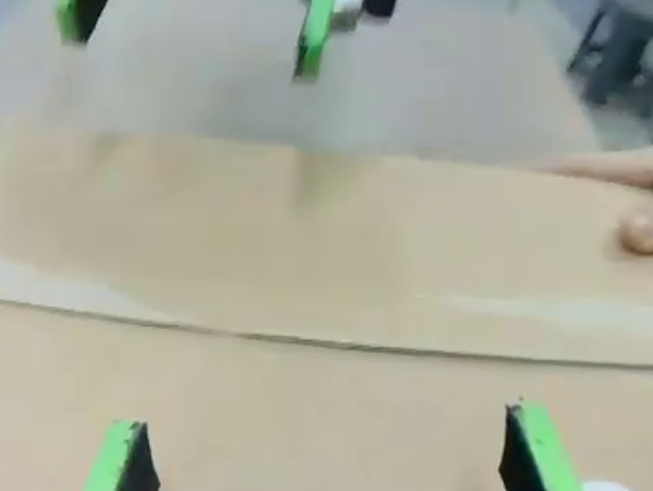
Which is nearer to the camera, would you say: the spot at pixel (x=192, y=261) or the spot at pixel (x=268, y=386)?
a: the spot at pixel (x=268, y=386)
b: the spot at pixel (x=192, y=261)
a
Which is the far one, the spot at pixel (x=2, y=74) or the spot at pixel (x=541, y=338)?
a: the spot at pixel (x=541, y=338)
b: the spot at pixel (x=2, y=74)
b
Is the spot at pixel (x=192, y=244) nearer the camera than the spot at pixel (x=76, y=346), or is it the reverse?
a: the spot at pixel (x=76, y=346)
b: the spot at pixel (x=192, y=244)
a
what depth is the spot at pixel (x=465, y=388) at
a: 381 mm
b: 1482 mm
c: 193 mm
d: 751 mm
c
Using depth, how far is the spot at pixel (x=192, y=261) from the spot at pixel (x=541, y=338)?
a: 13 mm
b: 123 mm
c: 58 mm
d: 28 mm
b
